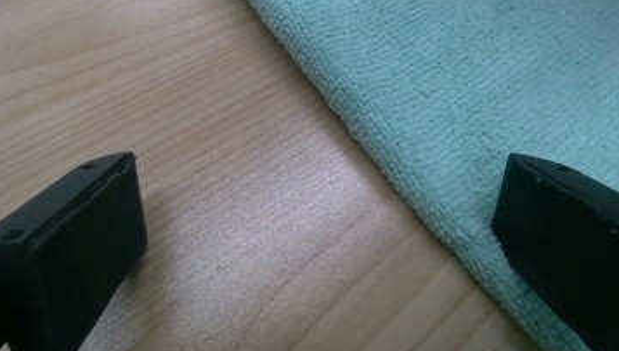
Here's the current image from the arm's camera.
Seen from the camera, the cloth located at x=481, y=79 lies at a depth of 10.7 centimetres.
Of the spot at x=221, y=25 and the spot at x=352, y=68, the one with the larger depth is the spot at x=221, y=25.
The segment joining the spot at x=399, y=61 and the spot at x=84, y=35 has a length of 10.0 centimetres.
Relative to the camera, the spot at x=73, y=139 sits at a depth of 10.4 centimetres.
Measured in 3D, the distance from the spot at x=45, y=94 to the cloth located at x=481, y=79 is 12.7 centimetres.
